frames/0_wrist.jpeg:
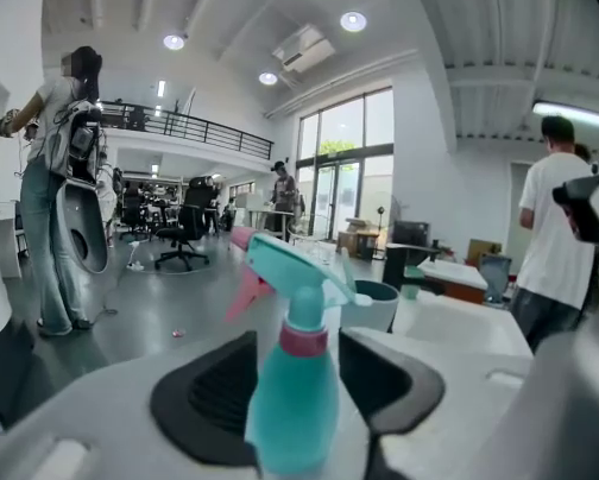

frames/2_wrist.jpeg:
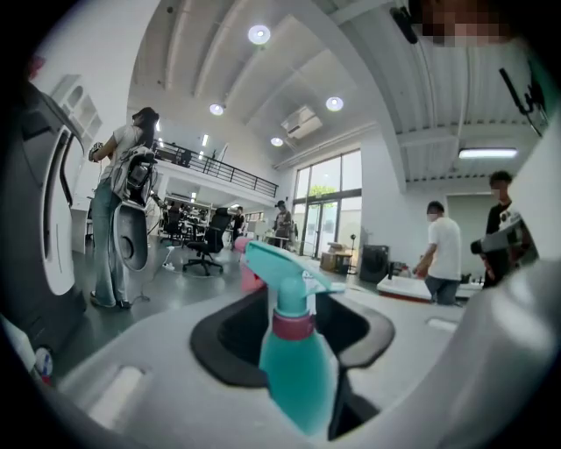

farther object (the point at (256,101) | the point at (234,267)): The point at (256,101).
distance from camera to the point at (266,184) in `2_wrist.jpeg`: 6.50 meters.
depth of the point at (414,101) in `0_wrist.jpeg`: 2.95 meters.
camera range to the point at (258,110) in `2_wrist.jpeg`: 4.35 meters.
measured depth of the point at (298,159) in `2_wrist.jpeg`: 5.71 meters.
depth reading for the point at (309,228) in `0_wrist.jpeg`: 5.32 meters.
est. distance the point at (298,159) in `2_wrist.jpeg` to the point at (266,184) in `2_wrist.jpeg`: 1.99 meters.
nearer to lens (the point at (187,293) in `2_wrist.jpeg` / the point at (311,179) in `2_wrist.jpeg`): The point at (187,293) in `2_wrist.jpeg`.
